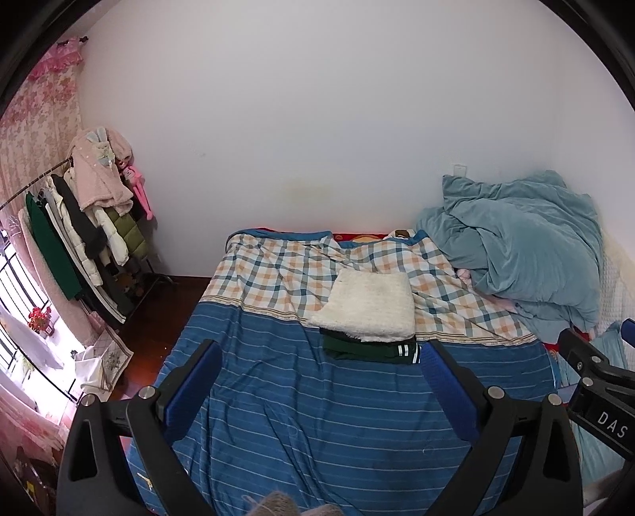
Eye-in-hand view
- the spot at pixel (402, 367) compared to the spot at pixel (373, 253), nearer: The spot at pixel (402, 367)
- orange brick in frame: No
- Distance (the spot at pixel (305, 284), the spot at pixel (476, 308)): 70.1cm
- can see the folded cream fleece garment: Yes
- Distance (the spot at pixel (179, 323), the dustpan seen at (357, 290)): Not in frame
